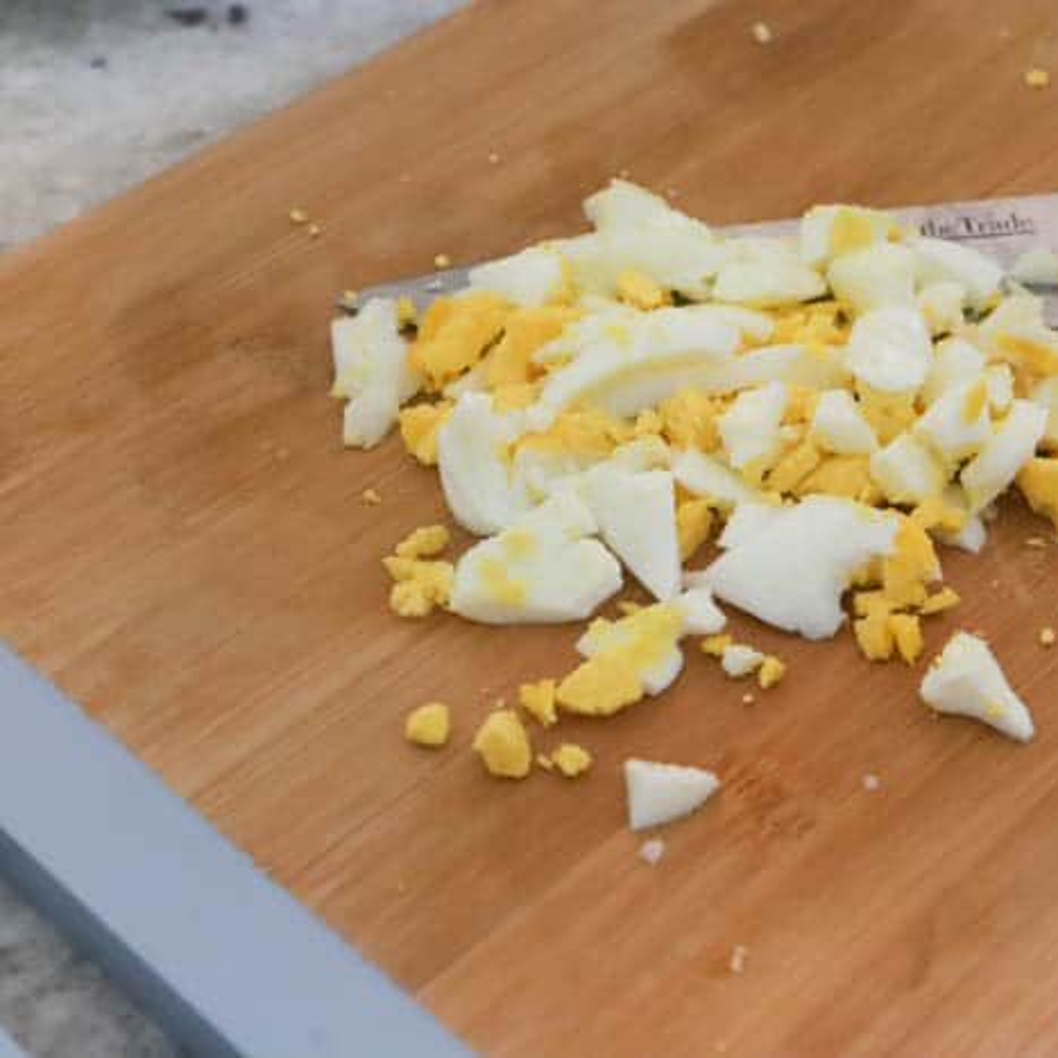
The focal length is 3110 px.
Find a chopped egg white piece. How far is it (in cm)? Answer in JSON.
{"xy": [800, 551], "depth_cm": 45.3}
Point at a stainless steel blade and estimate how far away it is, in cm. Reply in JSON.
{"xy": [988, 227], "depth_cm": 50.7}
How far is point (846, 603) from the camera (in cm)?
46.0
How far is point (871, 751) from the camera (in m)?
0.442
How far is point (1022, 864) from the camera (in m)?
0.430
